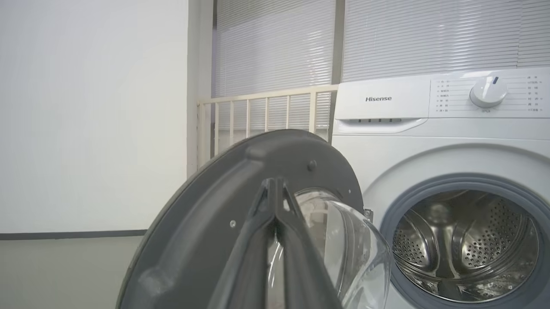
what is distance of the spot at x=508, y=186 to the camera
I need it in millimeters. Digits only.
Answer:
369
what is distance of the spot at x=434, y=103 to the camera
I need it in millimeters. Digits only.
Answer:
431
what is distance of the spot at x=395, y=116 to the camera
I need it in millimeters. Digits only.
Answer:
477
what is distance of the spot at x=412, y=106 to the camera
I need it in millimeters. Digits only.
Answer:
456
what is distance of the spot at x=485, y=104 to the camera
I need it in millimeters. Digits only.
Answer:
378
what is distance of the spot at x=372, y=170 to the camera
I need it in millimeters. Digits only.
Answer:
506
